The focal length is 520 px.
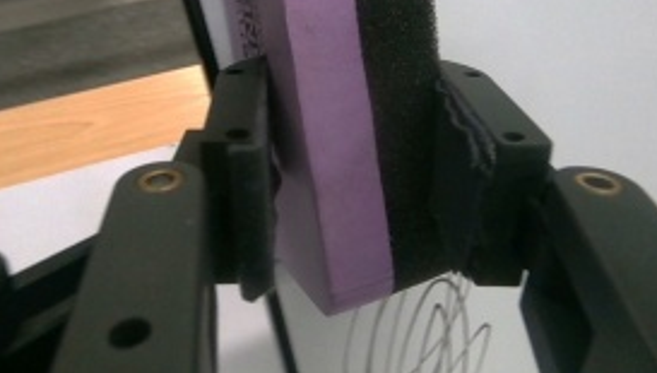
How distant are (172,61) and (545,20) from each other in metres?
1.284

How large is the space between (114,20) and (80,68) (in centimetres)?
20.2

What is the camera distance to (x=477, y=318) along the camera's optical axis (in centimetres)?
17.1

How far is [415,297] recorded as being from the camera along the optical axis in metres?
0.161

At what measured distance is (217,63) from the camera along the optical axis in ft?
0.410

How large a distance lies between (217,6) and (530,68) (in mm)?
95

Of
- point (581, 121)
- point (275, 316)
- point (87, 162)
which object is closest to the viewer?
point (275, 316)

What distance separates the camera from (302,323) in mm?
149

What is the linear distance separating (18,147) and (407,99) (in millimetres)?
370

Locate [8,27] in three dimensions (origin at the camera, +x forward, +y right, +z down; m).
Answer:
(1.326, -0.846, -0.419)

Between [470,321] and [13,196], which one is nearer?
[470,321]

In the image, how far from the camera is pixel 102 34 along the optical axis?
1351 mm

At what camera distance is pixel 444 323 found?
0.167m

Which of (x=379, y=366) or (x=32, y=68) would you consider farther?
(x=32, y=68)

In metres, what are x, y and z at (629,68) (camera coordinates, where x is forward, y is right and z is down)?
(0.170, 0.098, -0.039)

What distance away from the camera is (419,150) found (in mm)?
102

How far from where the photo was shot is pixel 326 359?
0.154 m

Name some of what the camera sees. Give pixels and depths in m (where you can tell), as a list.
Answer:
- eraser (323, 44)
- scribble (431, 342): 0.167 m
